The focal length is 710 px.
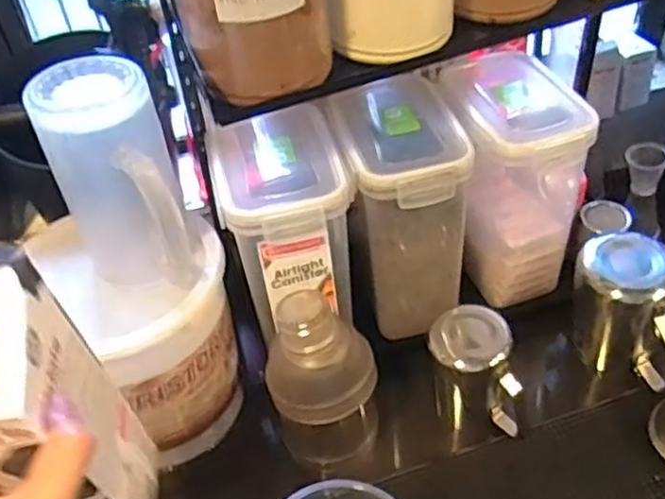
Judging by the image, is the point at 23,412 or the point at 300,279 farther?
the point at 300,279

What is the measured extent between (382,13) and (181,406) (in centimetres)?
34.0

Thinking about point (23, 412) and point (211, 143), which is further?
point (211, 143)

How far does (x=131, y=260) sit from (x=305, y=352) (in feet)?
0.482

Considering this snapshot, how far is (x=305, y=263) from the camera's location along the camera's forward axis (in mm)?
572

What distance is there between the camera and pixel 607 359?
2.169 feet

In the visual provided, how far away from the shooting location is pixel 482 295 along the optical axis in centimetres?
71.3

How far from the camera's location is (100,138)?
0.474 meters

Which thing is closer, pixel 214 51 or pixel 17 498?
pixel 17 498

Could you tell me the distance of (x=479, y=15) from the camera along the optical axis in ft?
1.743

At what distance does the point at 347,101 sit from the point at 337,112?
1.8cm

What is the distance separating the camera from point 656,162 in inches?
28.25

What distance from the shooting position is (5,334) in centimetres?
30.5

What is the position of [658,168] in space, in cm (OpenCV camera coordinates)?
(33.7, -8.4, 71.3)

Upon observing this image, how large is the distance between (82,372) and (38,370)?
0.053 meters

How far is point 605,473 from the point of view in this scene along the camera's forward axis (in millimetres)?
590

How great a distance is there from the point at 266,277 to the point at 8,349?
0.283 m

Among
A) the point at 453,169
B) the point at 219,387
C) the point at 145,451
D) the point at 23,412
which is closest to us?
the point at 23,412

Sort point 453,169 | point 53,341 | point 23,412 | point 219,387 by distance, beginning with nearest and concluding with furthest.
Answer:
point 23,412
point 53,341
point 453,169
point 219,387

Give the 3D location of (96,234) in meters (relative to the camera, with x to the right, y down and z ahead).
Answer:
(-0.173, -0.011, 0.541)

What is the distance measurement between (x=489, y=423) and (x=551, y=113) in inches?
10.82

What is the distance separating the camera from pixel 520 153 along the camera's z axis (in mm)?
571

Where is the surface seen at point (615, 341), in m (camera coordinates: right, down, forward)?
(0.261, 0.085, 0.637)
